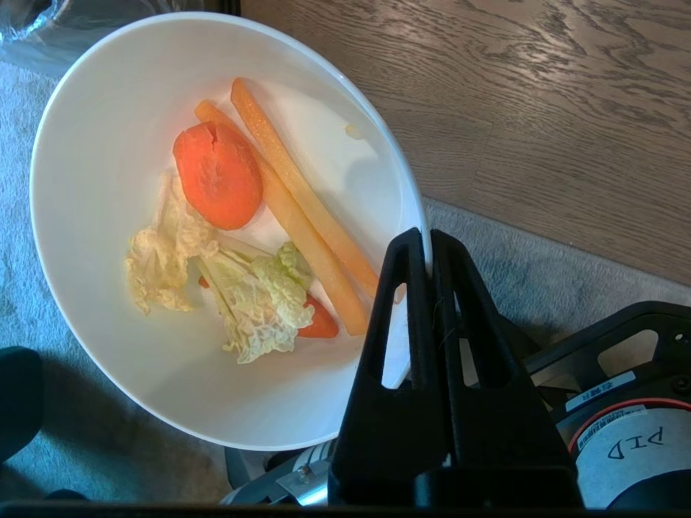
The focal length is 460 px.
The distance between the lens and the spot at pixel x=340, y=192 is 150mm.
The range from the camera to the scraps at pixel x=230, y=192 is 156mm.
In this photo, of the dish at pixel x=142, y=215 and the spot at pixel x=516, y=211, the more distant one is the spot at pixel x=516, y=211.
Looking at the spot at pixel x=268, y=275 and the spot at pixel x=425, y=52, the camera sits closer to the spot at pixel x=268, y=275.
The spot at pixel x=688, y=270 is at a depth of 672mm.
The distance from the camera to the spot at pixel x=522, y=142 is 690mm.
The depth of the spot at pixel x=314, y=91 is 138mm.
